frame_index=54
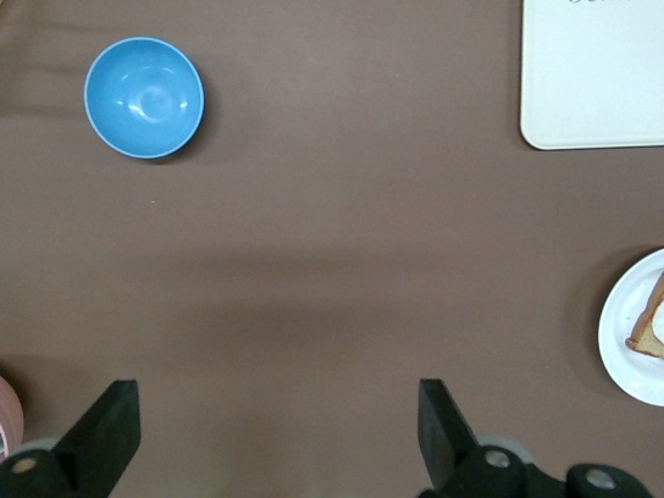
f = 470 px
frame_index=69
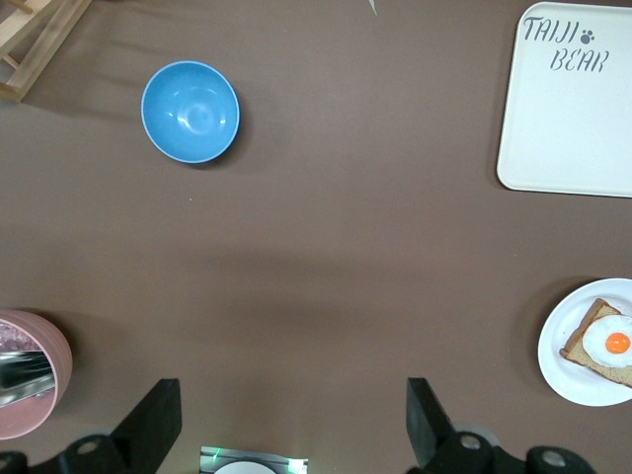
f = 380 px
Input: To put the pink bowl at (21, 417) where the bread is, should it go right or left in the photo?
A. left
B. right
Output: B
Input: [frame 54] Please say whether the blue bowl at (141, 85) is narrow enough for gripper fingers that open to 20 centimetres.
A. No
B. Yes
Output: B
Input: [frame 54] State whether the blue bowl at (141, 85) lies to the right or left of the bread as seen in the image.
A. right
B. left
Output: B
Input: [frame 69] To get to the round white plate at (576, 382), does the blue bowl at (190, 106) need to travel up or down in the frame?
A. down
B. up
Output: A
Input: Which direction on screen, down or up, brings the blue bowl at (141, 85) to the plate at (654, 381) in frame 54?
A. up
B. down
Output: B
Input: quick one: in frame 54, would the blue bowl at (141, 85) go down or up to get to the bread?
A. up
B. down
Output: B
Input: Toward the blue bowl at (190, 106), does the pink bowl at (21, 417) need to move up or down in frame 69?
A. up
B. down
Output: A
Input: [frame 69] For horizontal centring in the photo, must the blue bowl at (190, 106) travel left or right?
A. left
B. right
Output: B
